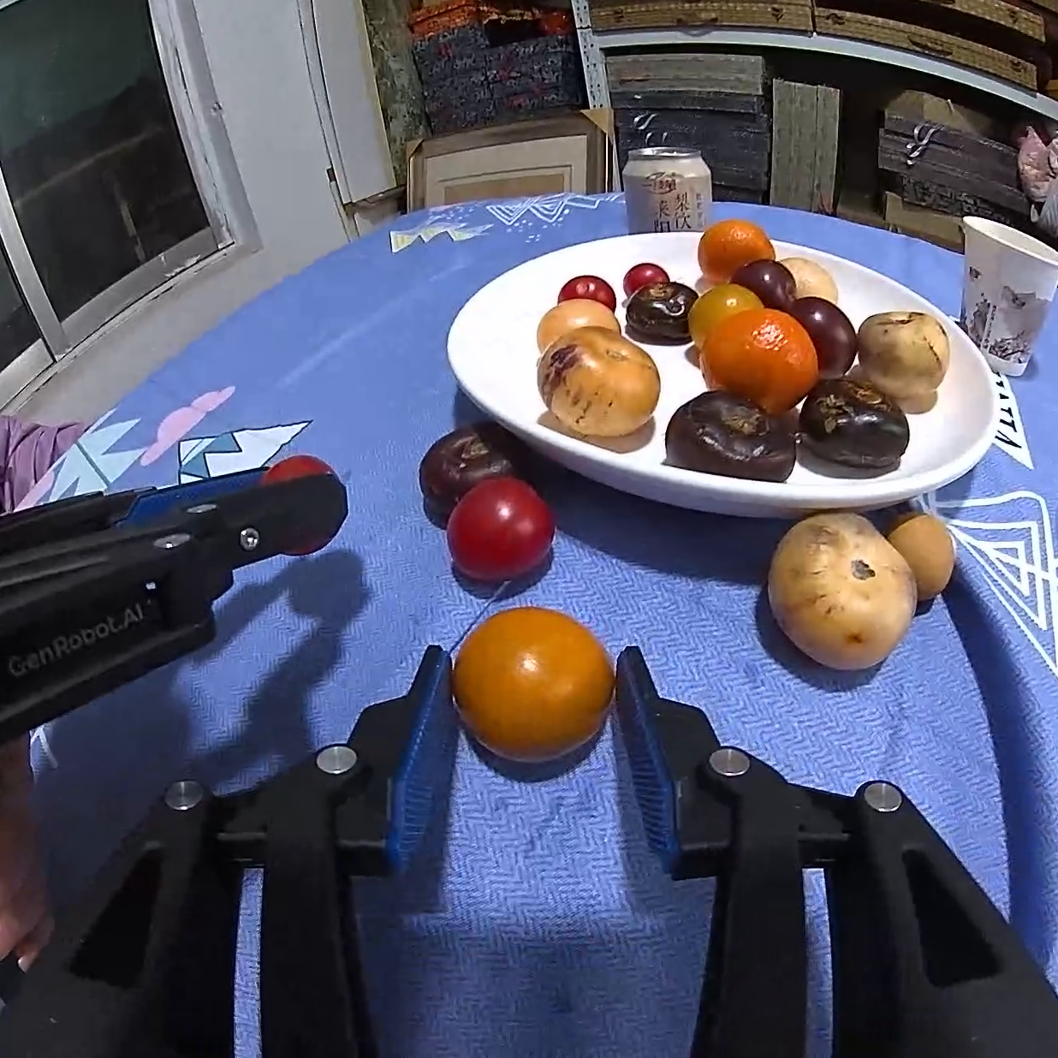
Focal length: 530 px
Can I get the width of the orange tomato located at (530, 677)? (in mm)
36 mm.
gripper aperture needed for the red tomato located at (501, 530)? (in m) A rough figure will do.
0.03 m.
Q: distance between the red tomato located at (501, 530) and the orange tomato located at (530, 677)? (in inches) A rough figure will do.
2 in.
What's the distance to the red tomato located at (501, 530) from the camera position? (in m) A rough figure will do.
0.15 m.
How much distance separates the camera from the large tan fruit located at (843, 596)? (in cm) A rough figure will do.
12 cm.
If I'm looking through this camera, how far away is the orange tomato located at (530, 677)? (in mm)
109 mm.
